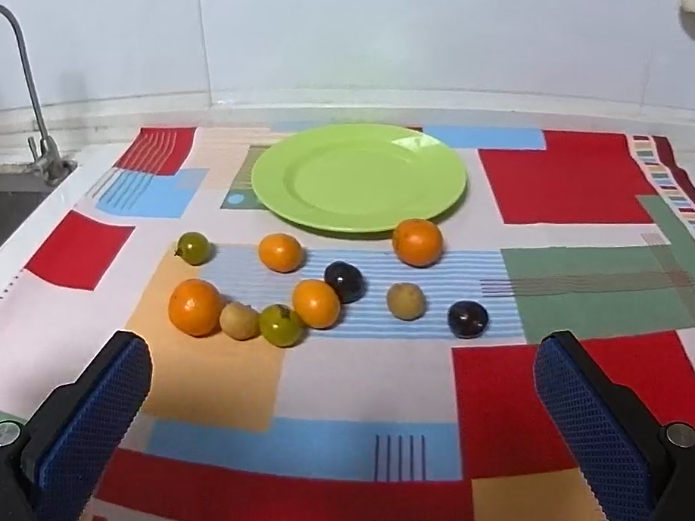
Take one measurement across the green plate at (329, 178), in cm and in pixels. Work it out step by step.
True size ≈ 21.7 cm
Edges: (251, 178), (465, 178)
Size in the image = 465 − 251 = 214 px
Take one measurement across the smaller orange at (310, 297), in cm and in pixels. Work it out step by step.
True size ≈ 3.7 cm
Edges: (297, 284), (335, 322)
Size in the image = √((335 − 297)² + (322 − 284)²) = 54 px
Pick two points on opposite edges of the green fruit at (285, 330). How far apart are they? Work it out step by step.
True size ≈ 3.1 cm
Edges: (264, 309), (297, 342)
Size in the image = √((297 − 264)² + (342 − 309)²) = 47 px
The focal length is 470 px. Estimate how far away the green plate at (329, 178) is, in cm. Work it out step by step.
Depth = focal length × true size / size in the image = 470 × 21.7 / 214 = 47.7 cm
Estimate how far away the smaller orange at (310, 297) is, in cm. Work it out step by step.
Depth = focal length × true size / size in the image = 470 × 3.7 / 54 = 32.2 cm
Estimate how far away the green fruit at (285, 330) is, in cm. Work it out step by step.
Depth = focal length × true size / size in the image = 470 × 3.1 / 47 = 31.0 cm
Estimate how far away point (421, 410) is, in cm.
26.0
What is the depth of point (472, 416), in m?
0.254
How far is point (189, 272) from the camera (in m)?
0.374
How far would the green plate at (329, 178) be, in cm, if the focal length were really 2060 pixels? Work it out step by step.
Depth = focal length × true size / size in the image = 2060 × 21.7 / 214 = 208.9 cm
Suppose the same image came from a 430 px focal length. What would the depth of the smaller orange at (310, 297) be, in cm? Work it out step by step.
Depth = focal length × true size / size in the image = 430 × 3.7 / 54 = 29.5 cm
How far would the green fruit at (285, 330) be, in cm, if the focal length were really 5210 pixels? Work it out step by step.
Depth = focal length × true size / size in the image = 5210 × 3.1 / 47 = 343.6 cm
